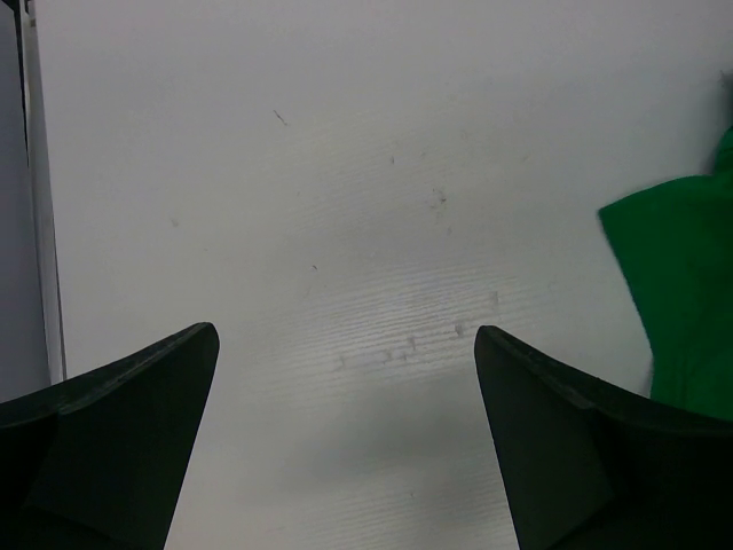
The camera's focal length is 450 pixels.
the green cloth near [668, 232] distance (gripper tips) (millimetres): 224
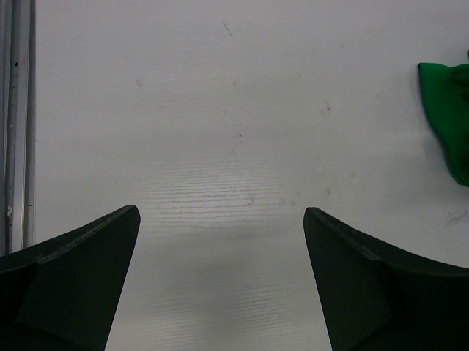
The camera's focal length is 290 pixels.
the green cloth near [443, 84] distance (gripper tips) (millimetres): 298
